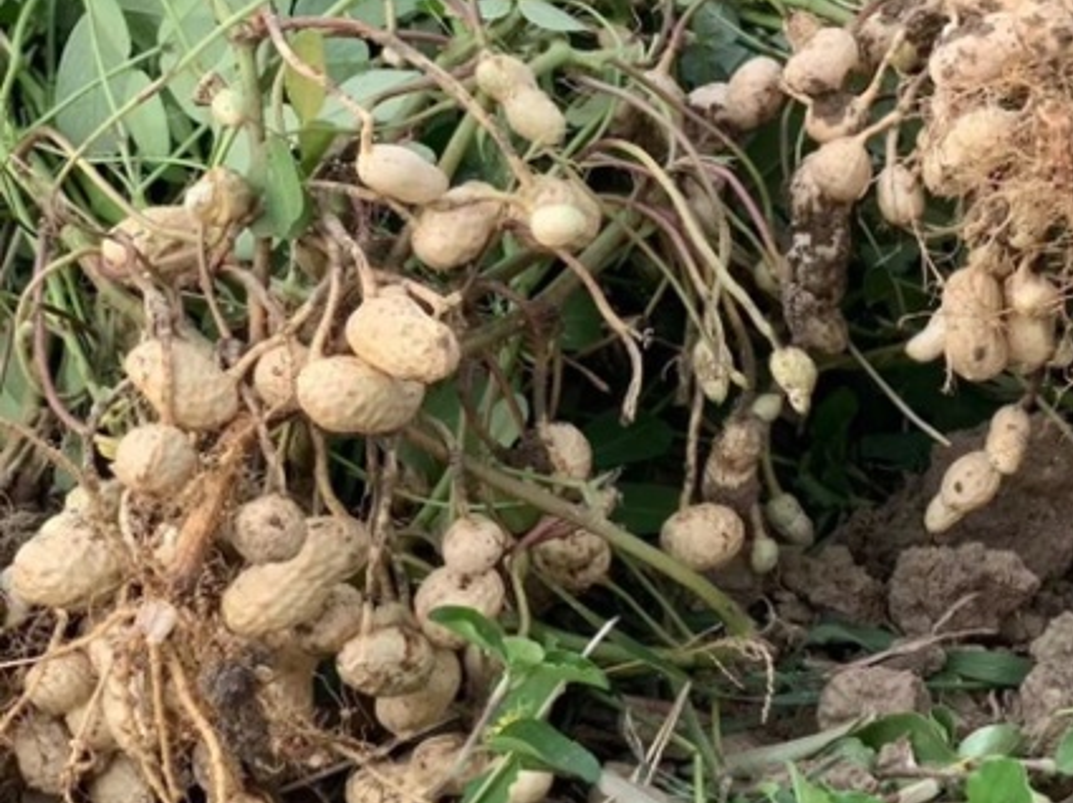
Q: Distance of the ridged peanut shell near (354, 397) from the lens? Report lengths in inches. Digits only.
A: 35.1
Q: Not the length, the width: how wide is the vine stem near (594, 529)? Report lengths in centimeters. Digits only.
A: 0.5
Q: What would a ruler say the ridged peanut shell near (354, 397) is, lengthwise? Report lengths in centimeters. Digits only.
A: 3.1
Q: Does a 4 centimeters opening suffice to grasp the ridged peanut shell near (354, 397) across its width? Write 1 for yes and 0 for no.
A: 1
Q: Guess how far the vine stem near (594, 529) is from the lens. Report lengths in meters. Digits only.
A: 0.960
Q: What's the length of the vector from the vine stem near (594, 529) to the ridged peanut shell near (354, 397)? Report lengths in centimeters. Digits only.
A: 9.0
